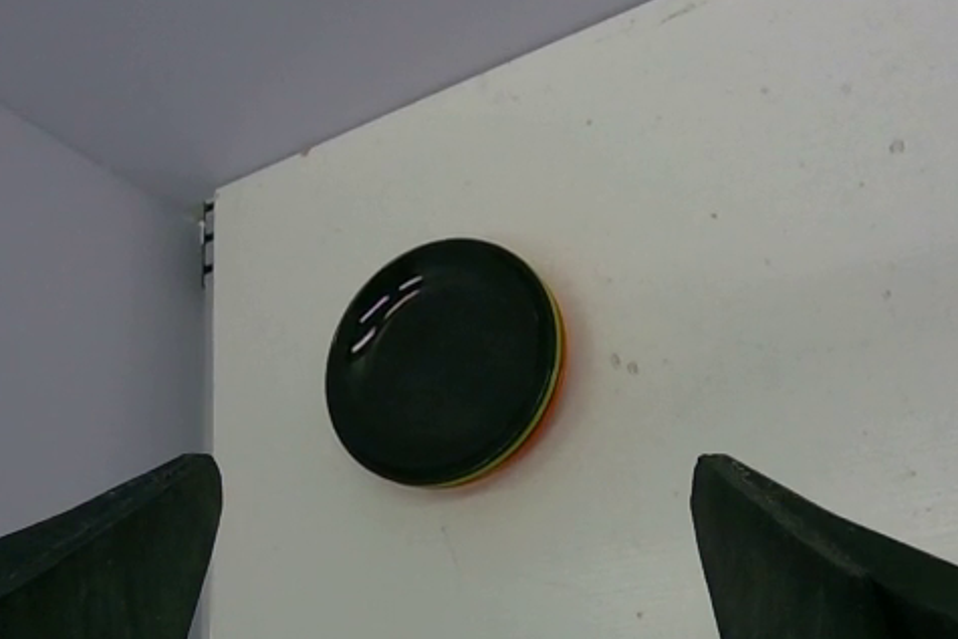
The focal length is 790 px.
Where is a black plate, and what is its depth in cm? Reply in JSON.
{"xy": [444, 363], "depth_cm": 47.2}
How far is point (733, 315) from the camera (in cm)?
42.0
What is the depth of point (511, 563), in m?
0.436
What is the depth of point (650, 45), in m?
0.490
